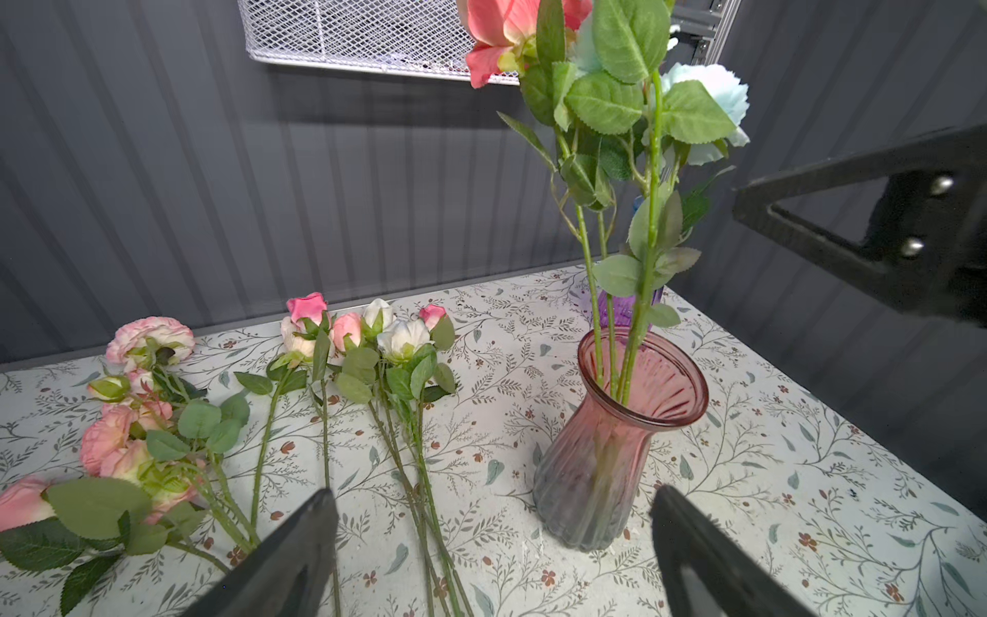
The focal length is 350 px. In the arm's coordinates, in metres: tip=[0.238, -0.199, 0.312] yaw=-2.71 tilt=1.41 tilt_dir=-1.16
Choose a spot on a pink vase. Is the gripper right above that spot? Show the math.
Pink vase: at (587, 476)
Where the gripper would land: below the picture
Error right in the picture: about 0.106 m
Error up in the picture: about 0.120 m
Picture right, in the arm's axes = (cos(yaw), sin(yaw)) = (cos(-2.71), sin(-2.71)) = (-0.908, -0.418)
Picture up, in the arm's axes = (-sin(yaw), cos(yaw)) = (0.418, -0.908)
Move = error right * picture right + error up * picture up = 0.106 * (-0.908, -0.418) + 0.120 * (0.418, -0.908) = (-0.046, -0.153) m
Target = tip + move = (0.238, -0.199) + (-0.046, -0.153) = (0.192, -0.352) m
Distance to move = sqrt((-0.046)^2 + (-0.153)^2) = 0.160 m
Lined up (within 0.02 m)? 0.160 >= 0.02, so no
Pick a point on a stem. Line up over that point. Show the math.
Stem: at (190, 549)
Where the gripper would land: below the picture
Error right in the picture: about -0.249 m
Error up in the picture: about 0.096 m
Picture right, in the arm's axes = (cos(yaw), sin(yaw)) = (cos(-2.71), sin(-2.71)) = (-0.908, -0.418)
Picture up, in the arm's axes = (-sin(yaw), cos(yaw)) = (0.418, -0.908)
Move = error right * picture right + error up * picture up = -0.249 * (-0.908, -0.418) + 0.096 * (0.418, -0.908) = (0.266, 0.017) m
Target = tip + move = (0.238, -0.199) + (0.266, 0.017) = (0.504, -0.182) m
Distance to move = sqrt(0.266^2 + 0.017^2) = 0.267 m
Already lined up (within 0.02 m)? 0.267 >= 0.02, so no
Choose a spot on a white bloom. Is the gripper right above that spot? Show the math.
White bloom: at (399, 341)
Where the gripper would land: below the picture
Error right in the picture: about -0.103 m
Error up in the picture: about 0.326 m
Picture right, in the arm's axes = (cos(yaw), sin(yaw)) = (cos(-2.71), sin(-2.71)) = (-0.908, -0.418)
Picture up, in the arm's axes = (-sin(yaw), cos(yaw)) = (0.418, -0.908)
Move = error right * picture right + error up * picture up = -0.103 * (-0.908, -0.418) + 0.326 * (0.418, -0.908) = (0.230, -0.253) m
Target = tip + move = (0.238, -0.199) + (0.230, -0.253) = (0.468, -0.452) m
Distance to move = sqrt(0.230^2 + (-0.253)^2) = 0.342 m
Lined up (within 0.02 m)? 0.342 >= 0.02, so no
